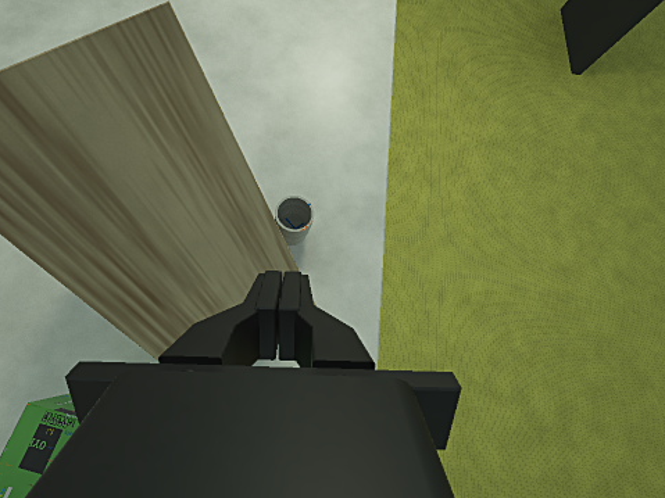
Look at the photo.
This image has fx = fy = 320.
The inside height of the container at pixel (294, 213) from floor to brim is 0.039 meters.
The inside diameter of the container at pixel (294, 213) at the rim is 0.029 meters.
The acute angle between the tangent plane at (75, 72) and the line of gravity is 38 degrees.
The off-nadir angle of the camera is 20 degrees.
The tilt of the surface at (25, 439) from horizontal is 0 degrees.
